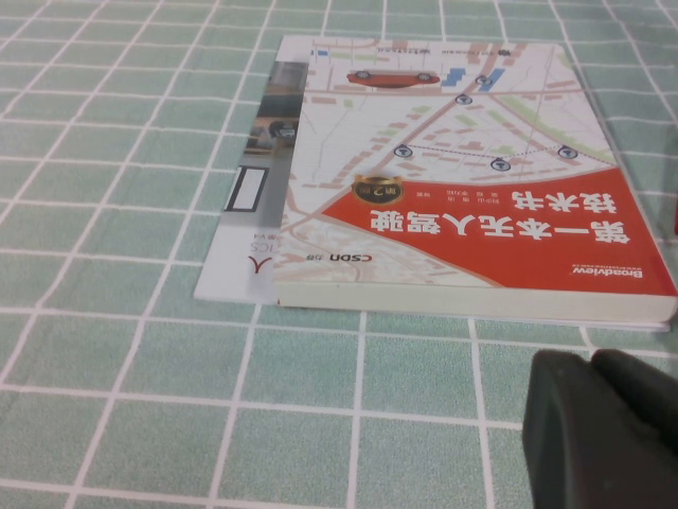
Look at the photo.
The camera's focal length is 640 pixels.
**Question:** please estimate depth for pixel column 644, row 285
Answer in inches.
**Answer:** 11.2 in.

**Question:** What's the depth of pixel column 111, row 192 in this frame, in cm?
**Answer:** 38.8 cm.

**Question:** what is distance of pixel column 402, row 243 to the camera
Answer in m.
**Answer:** 0.313 m.

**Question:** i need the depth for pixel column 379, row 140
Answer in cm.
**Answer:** 38.7 cm.

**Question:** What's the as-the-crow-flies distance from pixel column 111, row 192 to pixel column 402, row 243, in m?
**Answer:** 0.186 m.

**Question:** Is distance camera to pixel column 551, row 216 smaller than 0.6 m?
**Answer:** Yes.

